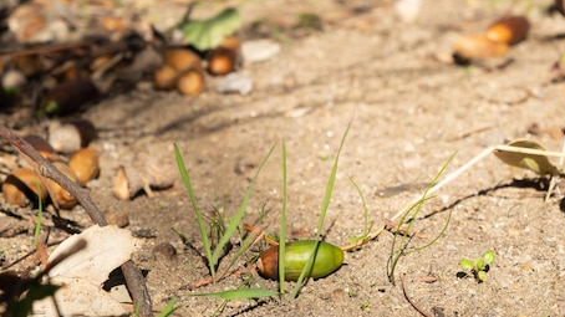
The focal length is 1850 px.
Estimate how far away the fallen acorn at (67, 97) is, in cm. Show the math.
Endpoints: (45, 112), (92, 82)
Physical size ≈ 2.4 cm
Size in pixels = √((92 − 45)² + (112 − 82)²) = 56 px
Depth = focal length × physical size ÷ size in pixels = 1850 × 2.4 ÷ 56 = 79.3 cm
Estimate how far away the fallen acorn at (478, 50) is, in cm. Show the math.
Endpoints: (452, 48), (509, 48)
Physical size ≈ 2.6 cm
Size in pixels = 509 − 452 = 57 px
Depth = focal length × physical size ÷ size in pixels = 1850 × 2.6 ÷ 57 = 84.4 cm
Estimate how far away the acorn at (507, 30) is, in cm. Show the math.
Endpoints: (488, 38), (528, 19)
Physical size ≈ 2.0 cm
Size in pixels = √((528 − 488)² + (38 − 19)²) = 44 px
Depth = focal length × physical size ÷ size in pixels = 1850 × 2.0 ÷ 44 = 84.1 cm
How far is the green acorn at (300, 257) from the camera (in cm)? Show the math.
Endpoints: (256, 264), (344, 255)
Physical size ≈ 3.2 cm
Size in pixels = √((344 − 256)² + (264 − 255)²) = 88 px
Depth = focal length × physical size ÷ size in pixels = 1850 × 3.2 ÷ 88 = 67.3 cm
